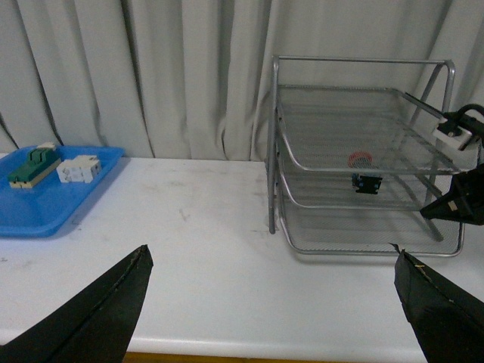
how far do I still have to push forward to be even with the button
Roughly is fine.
36cm
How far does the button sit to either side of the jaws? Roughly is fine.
right: 20cm
